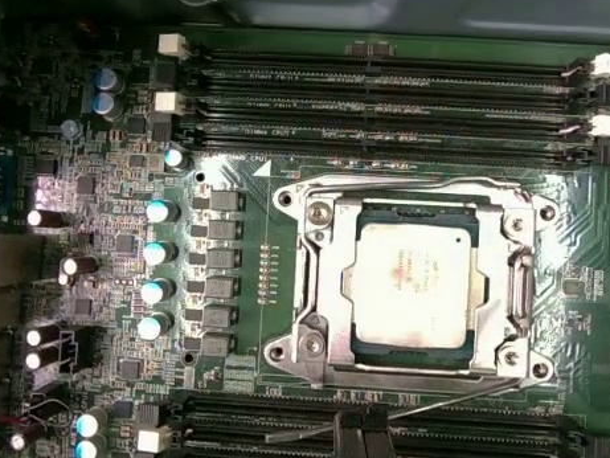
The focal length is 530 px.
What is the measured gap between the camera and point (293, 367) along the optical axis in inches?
7.46

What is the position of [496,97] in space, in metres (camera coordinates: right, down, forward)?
(0.068, -0.047, 0.183)

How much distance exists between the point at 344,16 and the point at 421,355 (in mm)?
124

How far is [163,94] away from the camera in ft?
0.577

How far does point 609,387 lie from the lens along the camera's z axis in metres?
0.184

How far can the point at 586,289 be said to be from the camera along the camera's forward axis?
0.184 m

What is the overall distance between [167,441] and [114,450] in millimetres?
30

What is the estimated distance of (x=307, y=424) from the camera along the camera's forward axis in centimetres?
18.4

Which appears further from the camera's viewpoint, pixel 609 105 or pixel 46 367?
pixel 46 367

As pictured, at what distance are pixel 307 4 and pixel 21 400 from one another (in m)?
0.178

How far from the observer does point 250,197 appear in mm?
192

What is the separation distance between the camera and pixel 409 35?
0.189 m

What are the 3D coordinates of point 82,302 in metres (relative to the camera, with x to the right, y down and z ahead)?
(-0.082, 0.027, 0.196)

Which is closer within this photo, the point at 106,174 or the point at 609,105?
the point at 609,105

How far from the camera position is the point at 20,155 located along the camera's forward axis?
0.198 meters

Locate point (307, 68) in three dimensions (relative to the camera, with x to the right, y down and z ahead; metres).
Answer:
(0.001, -0.058, 0.187)

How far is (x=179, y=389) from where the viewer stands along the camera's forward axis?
0.633ft

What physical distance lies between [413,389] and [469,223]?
0.063 meters

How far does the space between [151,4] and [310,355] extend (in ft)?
0.443

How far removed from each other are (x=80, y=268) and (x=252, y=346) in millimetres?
67
